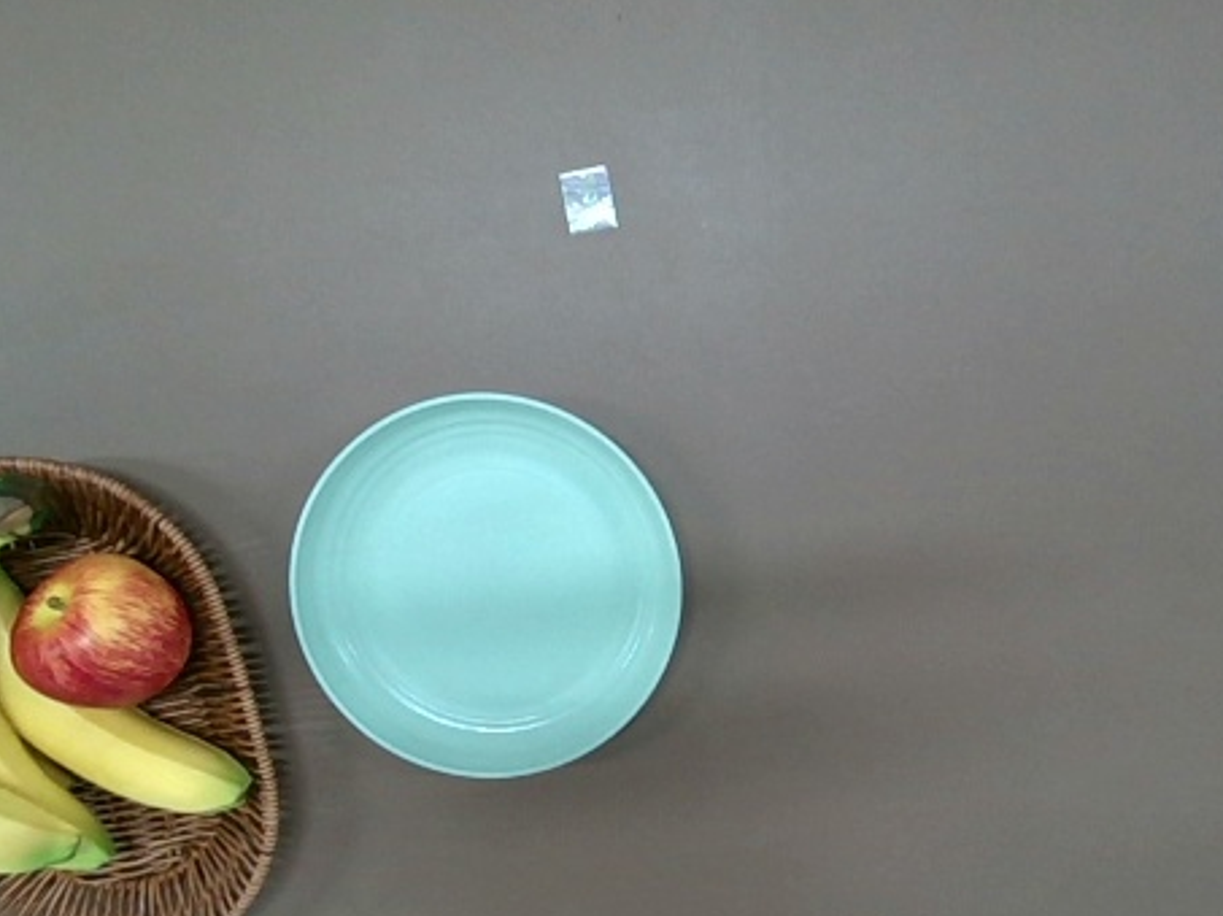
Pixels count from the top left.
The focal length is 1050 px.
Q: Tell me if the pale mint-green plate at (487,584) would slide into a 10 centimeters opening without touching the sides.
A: No
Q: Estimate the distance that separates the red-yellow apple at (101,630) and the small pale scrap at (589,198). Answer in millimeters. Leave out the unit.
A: 309
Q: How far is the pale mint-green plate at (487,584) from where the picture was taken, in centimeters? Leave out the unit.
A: 54.6
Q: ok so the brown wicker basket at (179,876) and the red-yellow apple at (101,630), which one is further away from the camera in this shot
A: brown wicker basket
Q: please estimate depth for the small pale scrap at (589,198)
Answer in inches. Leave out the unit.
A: 20.3
